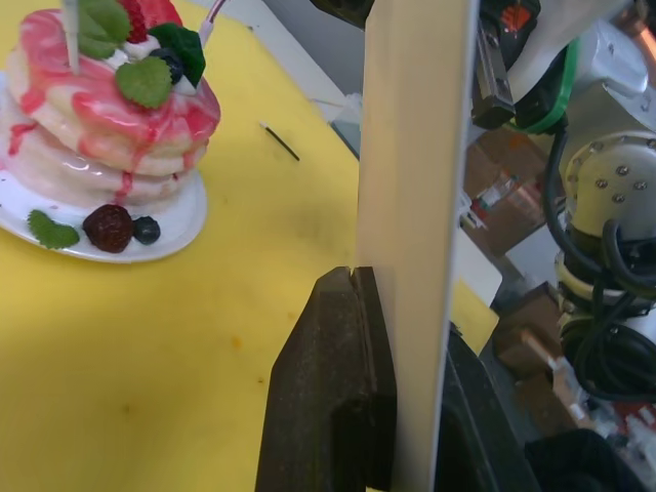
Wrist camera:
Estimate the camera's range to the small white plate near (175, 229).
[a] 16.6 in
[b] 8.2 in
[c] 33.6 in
b
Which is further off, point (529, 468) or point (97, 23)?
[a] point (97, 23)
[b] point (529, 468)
a
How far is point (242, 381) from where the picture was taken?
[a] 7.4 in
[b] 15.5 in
a
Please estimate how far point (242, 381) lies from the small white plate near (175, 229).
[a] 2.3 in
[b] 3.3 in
b
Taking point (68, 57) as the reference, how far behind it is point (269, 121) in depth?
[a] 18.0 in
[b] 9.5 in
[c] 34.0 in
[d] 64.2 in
b
